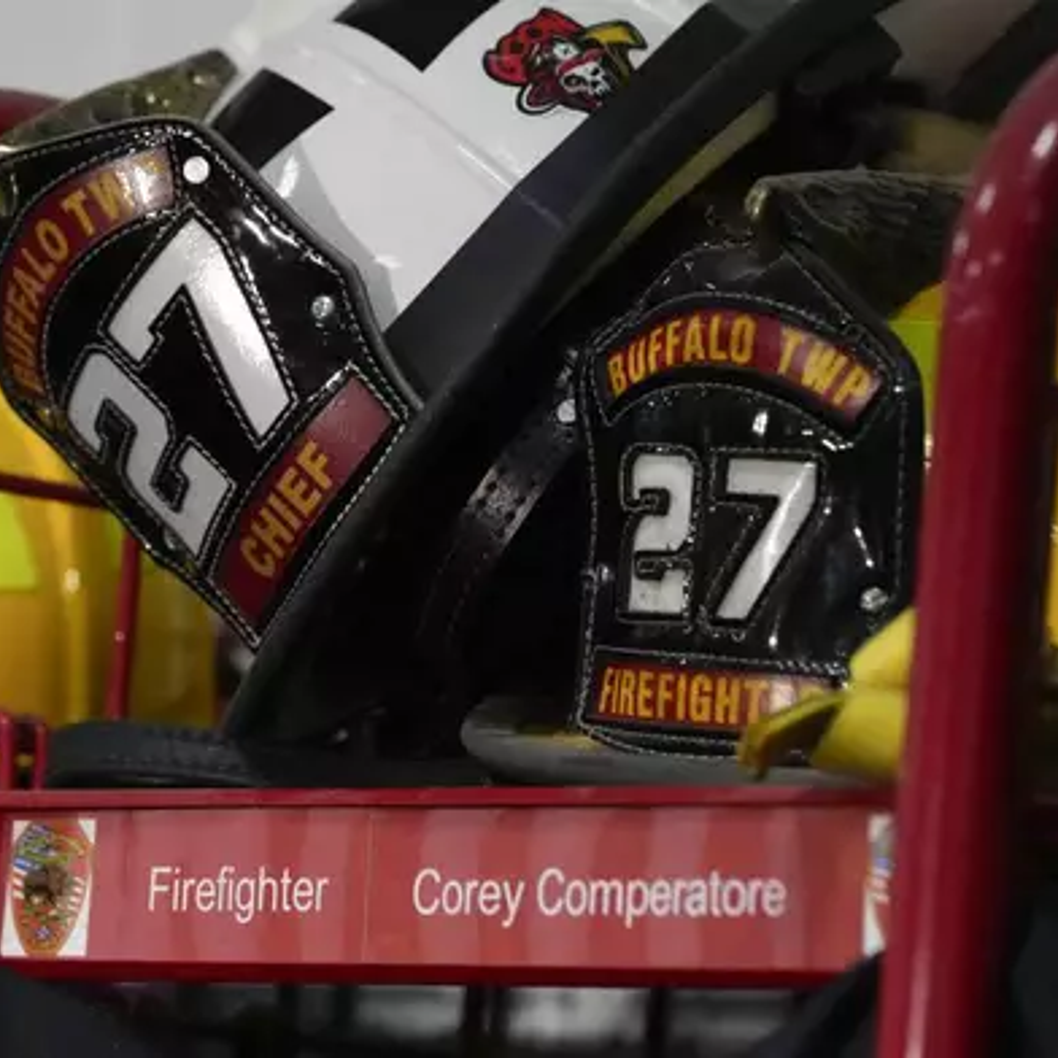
distance camera the black leather helmet shield seen at (740, 495)
Answer in m.
That's 1.18m.

In this picture, how far from the camera is the helmet number 27 seen at (147, 414) in m?
I'd estimate 1.30m.

What is the distance between the camera and the black chin strap seen at (495, 527) in m?
Maybe 1.27m.

What is the Euclidean distance between the black chin strap seen at (495, 527) and the helmet number 27 seen at (147, 414) in m?
About 0.11m, straight-line.

